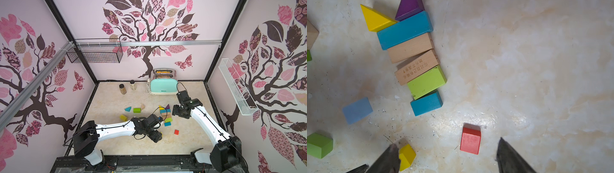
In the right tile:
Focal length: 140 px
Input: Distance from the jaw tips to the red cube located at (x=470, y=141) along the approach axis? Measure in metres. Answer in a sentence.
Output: Depth-wise, along the approach, the red cube located at (x=470, y=141) lies in front of the fingers by 0.097 m.
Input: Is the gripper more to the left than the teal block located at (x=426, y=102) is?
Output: no
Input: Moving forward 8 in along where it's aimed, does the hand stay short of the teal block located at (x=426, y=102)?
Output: no
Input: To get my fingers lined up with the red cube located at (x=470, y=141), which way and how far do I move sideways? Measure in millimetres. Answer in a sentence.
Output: The side-to-side move that centers the gripper on the red cube located at (x=470, y=141) is 34 mm right.
